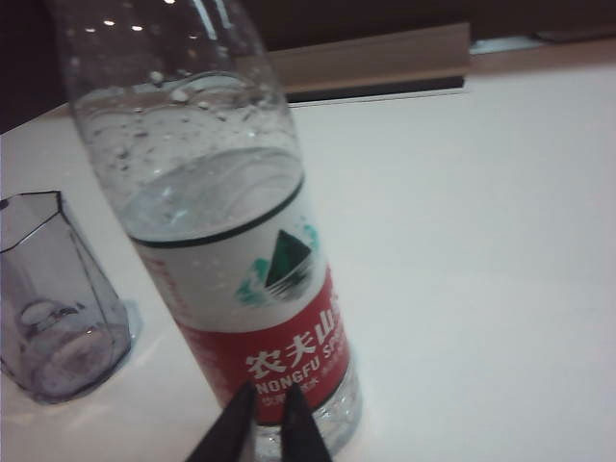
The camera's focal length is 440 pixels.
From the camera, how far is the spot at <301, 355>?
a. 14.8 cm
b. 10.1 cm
a
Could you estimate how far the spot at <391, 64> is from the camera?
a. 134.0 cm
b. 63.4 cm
b
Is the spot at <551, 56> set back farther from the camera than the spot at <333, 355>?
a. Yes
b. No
a
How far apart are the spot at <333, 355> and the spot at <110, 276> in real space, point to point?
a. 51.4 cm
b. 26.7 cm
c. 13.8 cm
b
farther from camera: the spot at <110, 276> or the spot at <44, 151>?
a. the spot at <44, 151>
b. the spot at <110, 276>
a
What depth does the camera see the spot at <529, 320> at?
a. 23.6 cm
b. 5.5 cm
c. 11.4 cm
a
